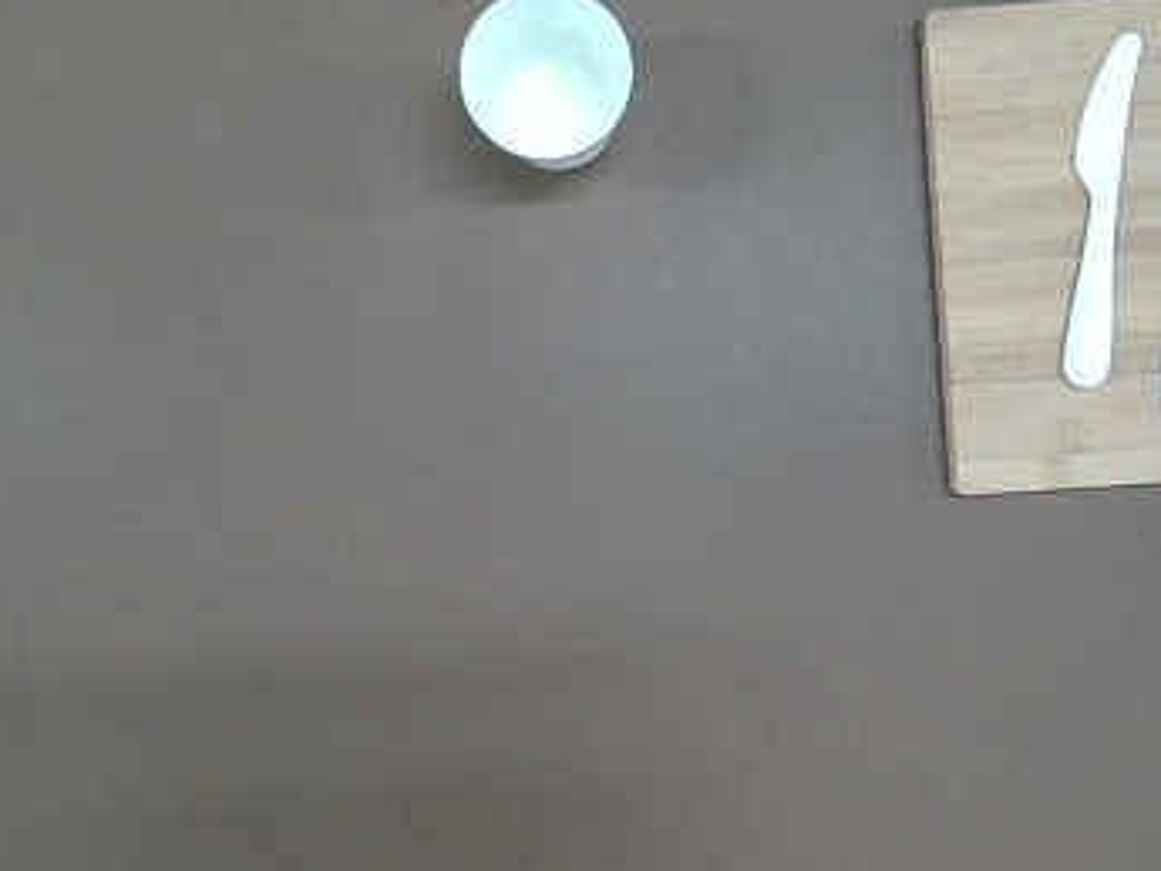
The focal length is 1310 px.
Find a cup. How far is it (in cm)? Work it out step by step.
Position in the image: (546, 55)
Endpoints: (468, 33), (621, 110)
Size in pixels = √((621 - 468)² + (110 - 33)²) = 171 px
True size ≈ 7.9 cm
Distance from the camera = focal length × true size / size in pixels = 1310 × 7.9 / 171 = 60.5 cm
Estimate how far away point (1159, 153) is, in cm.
63.9
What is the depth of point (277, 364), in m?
0.661
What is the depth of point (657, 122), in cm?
65.4
